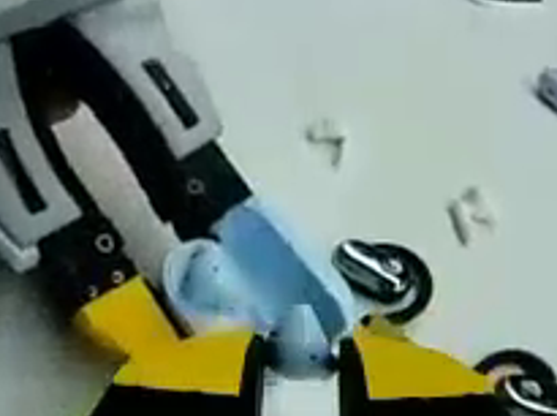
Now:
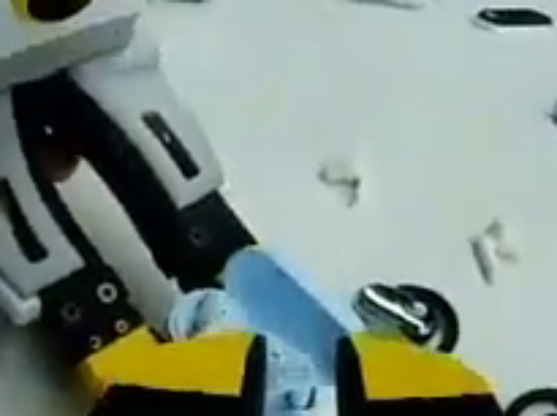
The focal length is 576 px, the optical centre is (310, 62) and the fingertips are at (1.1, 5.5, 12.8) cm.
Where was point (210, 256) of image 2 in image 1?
[206, 206]
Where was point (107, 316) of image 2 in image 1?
[103, 267]
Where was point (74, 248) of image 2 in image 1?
[73, 199]
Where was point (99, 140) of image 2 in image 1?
[99, 85]
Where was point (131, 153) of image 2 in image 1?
[131, 100]
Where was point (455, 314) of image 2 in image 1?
[429, 272]
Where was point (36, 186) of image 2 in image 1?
[36, 136]
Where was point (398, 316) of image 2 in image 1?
[375, 272]
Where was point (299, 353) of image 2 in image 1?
[284, 308]
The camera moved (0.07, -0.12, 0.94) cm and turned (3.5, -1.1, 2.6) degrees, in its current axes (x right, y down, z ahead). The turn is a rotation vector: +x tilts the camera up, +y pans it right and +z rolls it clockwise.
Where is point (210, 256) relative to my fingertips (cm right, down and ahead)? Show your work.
Match in image 1: (206, 206)
Lens distortion: too large to triangulate
Depth: about 16.2 cm
Right of the camera: about -3.0 cm
Down from the camera: about 5.8 cm
Offset = (right, down, depth) - fingertips = (-3.0, 5.8, 16.2) - (1.1, 5.5, 12.8) = (-4.1, 0.3, 3.4) cm
Between the fingers? no
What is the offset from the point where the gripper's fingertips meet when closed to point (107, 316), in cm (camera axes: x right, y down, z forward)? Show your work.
Match in image 1: (103, 267)
Lens distortion: too large to triangulate
Depth: about 13.6 cm
Right of the camera: about -5.4 cm
Down from the camera: about 6.8 cm
Offset = (right, down, depth) - fingertips = (-5.4, 6.8, 13.6) - (1.1, 5.5, 12.8) = (-6.5, 1.3, 0.8) cm
Between the fingers? no
